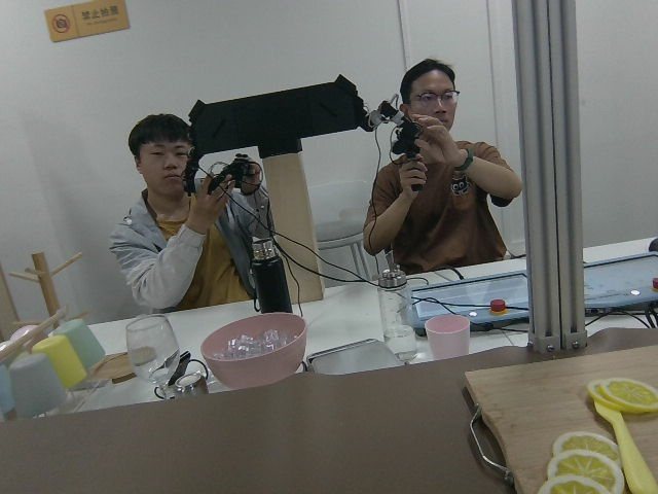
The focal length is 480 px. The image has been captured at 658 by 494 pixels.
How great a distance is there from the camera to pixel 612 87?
7.810 ft

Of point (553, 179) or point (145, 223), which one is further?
point (145, 223)

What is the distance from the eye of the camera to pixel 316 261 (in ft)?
4.11

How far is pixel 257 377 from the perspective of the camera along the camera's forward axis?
2.627 feet

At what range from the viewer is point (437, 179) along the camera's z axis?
1495 millimetres

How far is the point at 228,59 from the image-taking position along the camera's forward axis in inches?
92.66

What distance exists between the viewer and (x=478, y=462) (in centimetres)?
46.3

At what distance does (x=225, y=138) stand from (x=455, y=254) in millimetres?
784

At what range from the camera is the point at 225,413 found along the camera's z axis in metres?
0.62

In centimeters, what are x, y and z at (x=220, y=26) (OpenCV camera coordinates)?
(-52.8, -108.3, 231.5)

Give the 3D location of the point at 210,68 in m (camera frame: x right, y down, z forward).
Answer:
(-0.590, -0.896, 2.363)

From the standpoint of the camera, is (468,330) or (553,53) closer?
(553,53)

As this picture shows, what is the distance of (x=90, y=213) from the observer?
99.42 inches

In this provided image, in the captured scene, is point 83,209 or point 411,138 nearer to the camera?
point 411,138

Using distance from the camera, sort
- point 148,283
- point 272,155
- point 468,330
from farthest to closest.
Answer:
point 148,283, point 272,155, point 468,330

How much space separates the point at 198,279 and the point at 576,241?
1136 millimetres

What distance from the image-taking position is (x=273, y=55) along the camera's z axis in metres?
2.35

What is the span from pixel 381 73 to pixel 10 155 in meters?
1.94

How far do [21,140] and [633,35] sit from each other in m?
3.10

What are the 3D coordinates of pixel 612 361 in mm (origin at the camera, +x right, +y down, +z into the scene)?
(331, 131, 558)

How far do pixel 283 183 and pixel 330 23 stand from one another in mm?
1453

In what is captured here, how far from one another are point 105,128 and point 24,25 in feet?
1.95

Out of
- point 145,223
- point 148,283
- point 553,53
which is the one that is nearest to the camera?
point 553,53
